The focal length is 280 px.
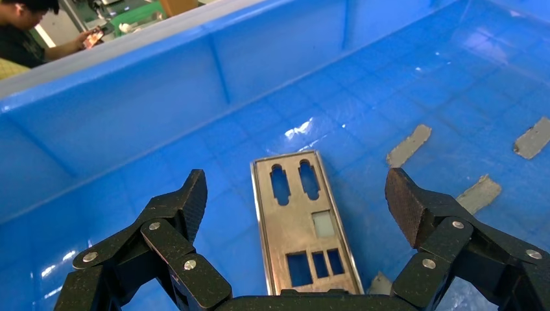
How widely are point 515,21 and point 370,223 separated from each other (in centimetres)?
28.2

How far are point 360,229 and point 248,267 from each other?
0.071 meters

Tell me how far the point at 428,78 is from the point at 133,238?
0.257 m

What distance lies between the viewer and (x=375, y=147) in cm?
20.8

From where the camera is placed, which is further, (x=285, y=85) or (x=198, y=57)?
(x=285, y=85)

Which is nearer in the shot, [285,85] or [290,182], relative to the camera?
[290,182]

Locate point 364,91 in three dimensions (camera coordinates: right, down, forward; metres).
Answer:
(0.077, -0.059, 0.245)

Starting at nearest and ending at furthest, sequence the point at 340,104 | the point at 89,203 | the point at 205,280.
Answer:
the point at 205,280, the point at 89,203, the point at 340,104

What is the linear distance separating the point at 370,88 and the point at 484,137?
94 mm

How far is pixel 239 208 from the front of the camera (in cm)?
18.9

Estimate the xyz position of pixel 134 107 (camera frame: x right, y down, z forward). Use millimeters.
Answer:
(-99, -36, 197)

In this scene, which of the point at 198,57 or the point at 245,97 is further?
the point at 245,97

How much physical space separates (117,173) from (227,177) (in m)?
0.088

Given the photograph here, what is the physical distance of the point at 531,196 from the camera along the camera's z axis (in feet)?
0.573

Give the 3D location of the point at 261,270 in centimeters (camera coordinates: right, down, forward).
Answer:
(-0.8, 6.5, 16.3)

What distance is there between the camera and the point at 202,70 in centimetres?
20.6

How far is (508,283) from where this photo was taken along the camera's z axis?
0.306 feet

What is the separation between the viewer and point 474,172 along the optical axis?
18.8 cm

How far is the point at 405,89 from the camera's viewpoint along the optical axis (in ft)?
0.793

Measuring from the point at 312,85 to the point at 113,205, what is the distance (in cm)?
18.8

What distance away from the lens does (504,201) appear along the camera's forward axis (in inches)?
6.88

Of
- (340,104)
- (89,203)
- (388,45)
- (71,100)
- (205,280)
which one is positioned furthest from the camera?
(388,45)

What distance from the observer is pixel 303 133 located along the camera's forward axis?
0.732 ft
